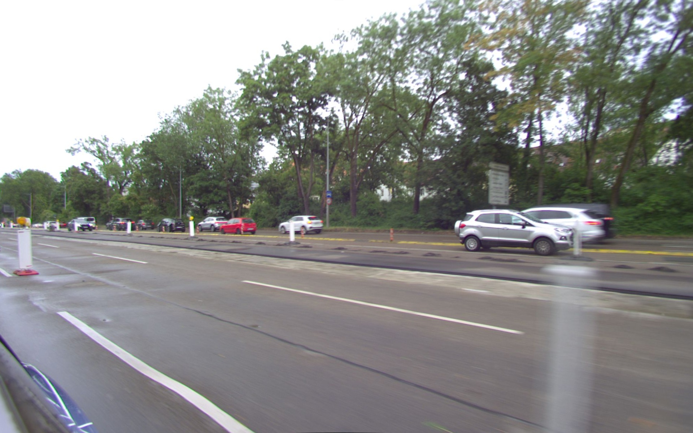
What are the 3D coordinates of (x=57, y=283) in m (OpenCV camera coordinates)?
(-6.79, 1.57, 8.60)

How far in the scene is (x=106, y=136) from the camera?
67481 mm

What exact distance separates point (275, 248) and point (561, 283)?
11.7m

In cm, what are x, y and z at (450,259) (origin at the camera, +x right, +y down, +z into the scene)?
(353, 138, 1162)

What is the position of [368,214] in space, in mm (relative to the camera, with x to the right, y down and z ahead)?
(2441, -37, 31738)

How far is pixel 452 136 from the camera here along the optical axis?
2422cm

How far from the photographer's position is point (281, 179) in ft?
153

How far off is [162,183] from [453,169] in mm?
44187

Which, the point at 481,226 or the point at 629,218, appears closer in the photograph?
the point at 481,226

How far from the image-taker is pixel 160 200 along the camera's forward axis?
2304 inches

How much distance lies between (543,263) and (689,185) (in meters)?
13.9

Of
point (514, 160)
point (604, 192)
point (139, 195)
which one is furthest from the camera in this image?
point (139, 195)

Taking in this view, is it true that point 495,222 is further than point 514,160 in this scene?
No

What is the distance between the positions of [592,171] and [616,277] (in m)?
16.5

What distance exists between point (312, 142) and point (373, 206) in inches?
328

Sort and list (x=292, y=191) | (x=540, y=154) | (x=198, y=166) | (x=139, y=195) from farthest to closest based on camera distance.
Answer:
(x=139, y=195) > (x=198, y=166) > (x=292, y=191) > (x=540, y=154)

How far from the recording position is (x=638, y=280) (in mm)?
7455

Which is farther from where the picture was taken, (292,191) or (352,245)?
(292,191)

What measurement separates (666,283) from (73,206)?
92.5 m

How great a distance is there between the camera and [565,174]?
23107 mm

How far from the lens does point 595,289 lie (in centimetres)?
706

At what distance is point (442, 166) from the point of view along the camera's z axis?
78.2 ft

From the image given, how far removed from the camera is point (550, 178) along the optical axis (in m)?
24.1
